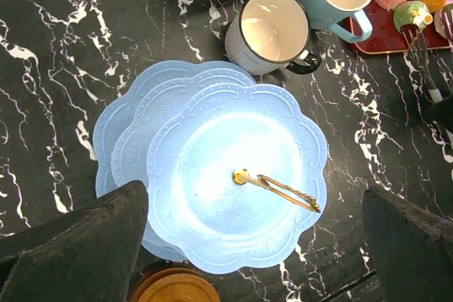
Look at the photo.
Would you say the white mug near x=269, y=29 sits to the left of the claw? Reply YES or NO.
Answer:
NO
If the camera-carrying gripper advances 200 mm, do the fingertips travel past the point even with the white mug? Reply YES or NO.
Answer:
NO
